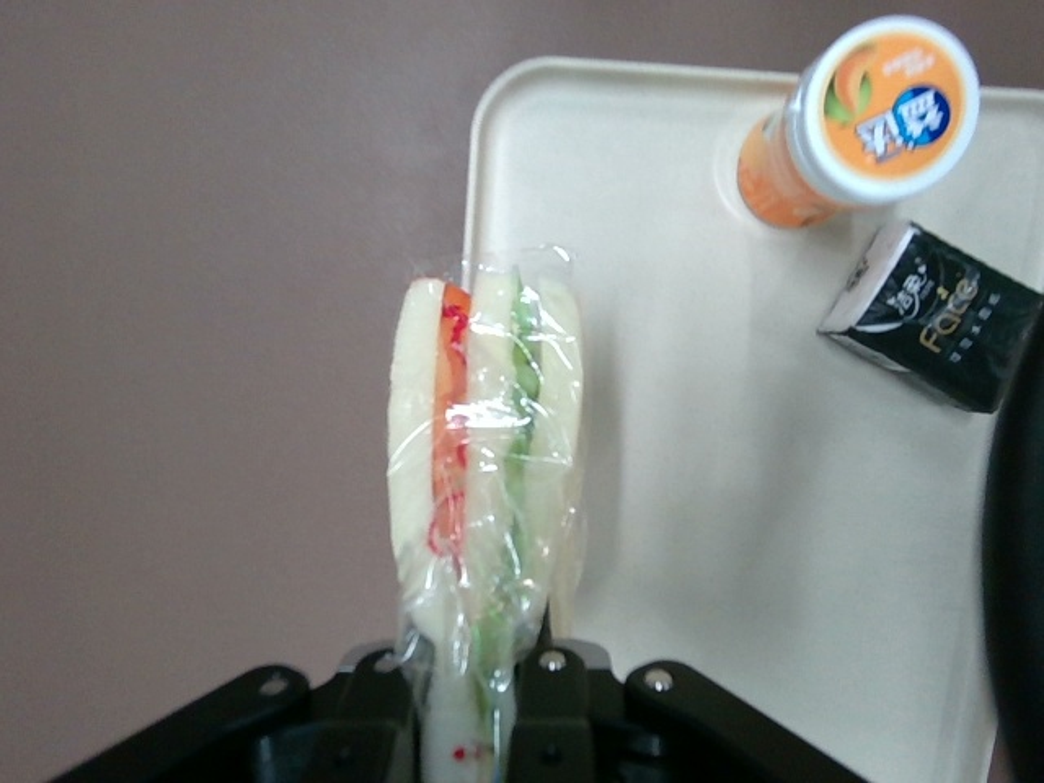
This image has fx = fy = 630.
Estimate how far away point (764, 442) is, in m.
0.288
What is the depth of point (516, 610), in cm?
12.1
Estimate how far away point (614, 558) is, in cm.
29.7
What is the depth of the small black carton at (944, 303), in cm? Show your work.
True size ≈ 5.2 cm
Edge pixels: (906, 373), (971, 256)
Size in pixels = sqrt((971 - 906)^2 + (373 - 256)^2) = 134 px
Distance = focal length * true size / size in pixels = 630 * 5.2 / 134 = 24.4 cm
